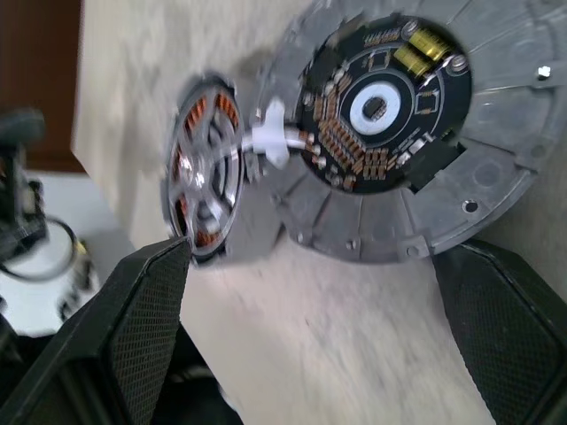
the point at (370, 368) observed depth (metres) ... 0.13
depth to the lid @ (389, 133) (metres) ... 0.10
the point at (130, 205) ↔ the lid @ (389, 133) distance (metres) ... 0.31
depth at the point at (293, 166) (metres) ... 0.11
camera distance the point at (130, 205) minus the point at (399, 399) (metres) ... 0.23
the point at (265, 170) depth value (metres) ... 0.12
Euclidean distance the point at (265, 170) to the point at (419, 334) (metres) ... 0.07
